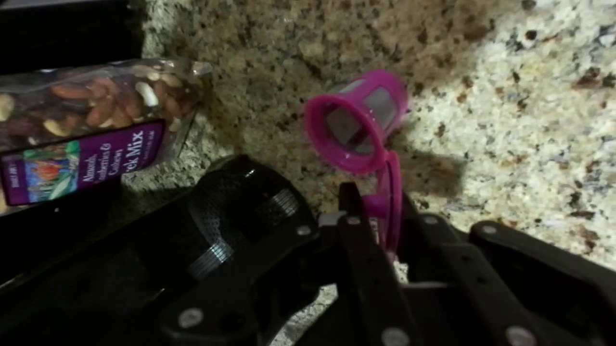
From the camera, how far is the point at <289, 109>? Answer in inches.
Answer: 10.2 in
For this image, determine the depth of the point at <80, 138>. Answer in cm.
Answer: 22.6 cm
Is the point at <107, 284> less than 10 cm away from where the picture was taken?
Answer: no
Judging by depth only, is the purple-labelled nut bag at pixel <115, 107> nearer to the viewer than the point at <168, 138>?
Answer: yes
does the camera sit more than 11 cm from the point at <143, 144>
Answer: yes
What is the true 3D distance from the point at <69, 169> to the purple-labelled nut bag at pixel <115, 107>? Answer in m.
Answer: 0.056 m
